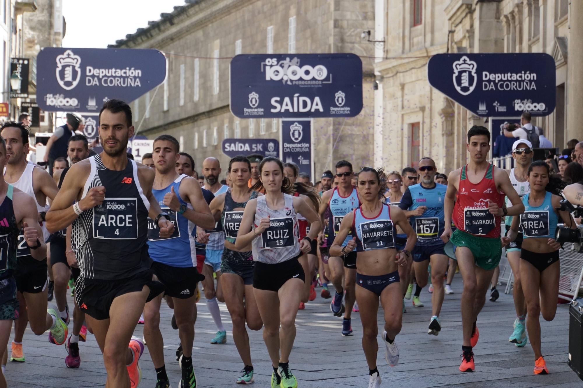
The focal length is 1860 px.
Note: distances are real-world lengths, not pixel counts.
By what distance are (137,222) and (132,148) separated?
45266mm

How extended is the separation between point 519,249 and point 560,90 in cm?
2414

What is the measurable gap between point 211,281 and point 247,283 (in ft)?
13.2

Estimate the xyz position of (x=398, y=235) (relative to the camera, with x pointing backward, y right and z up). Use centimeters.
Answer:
(-2606, 150, -58)

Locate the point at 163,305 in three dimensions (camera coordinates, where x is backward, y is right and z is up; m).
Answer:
(-29.01, -2.01, -1.75)

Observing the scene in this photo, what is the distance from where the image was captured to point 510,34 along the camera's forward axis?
4883 cm

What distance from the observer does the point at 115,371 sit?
1087 cm

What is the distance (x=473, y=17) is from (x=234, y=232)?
36.9 m

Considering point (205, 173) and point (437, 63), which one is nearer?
point (205, 173)

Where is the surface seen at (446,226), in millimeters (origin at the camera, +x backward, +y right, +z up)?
(-17891, 1494, -312)

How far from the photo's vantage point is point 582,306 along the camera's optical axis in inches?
467

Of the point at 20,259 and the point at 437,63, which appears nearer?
the point at 20,259

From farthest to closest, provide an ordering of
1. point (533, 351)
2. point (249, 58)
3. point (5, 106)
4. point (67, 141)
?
point (5, 106), point (249, 58), point (67, 141), point (533, 351)

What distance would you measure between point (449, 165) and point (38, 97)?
22.7 meters

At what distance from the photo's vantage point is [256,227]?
15157 mm

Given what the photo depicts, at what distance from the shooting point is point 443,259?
23.4m

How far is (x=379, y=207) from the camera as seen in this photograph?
1632 centimetres

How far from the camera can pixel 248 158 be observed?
65.7 feet

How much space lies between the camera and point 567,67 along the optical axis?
122 feet

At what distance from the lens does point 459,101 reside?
2968 centimetres

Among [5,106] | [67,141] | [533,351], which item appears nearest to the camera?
[533,351]

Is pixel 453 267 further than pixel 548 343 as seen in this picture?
Yes

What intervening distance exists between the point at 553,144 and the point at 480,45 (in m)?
9.78
